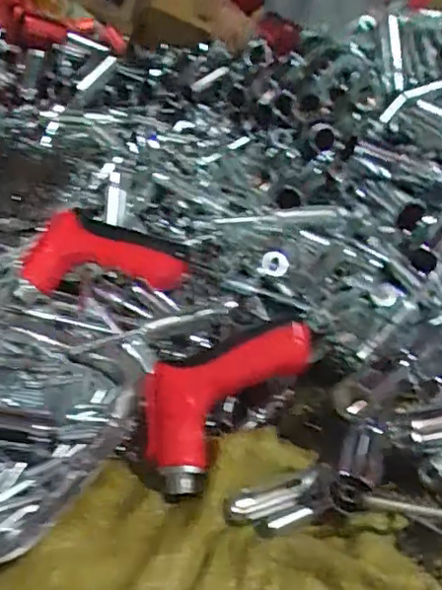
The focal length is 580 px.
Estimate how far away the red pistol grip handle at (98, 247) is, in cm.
46.3
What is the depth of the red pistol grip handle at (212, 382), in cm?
37.7
